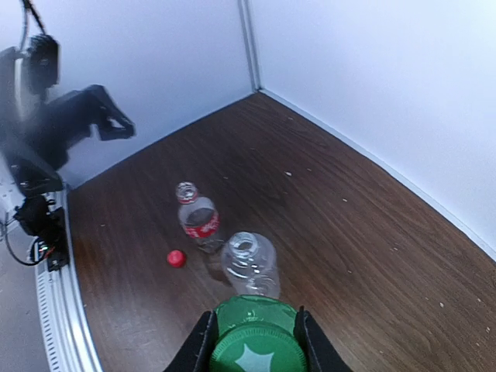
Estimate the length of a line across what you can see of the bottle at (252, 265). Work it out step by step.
Real size ≈ 6.2 cm
Opposite edges: (223, 269), (276, 262)
Apparent size = √((276 − 223)² + (269 − 262)²) = 53 px
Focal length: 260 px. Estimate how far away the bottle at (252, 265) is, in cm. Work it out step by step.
Distance from the camera = focal length × real size / apparent size = 260 × 6.2 / 53 = 30.4 cm
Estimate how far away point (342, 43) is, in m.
0.492
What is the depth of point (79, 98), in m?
0.234
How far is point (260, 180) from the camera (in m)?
0.575
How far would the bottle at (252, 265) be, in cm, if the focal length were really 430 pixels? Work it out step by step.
Distance from the camera = focal length × real size / apparent size = 430 × 6.2 / 53 = 50.3 cm
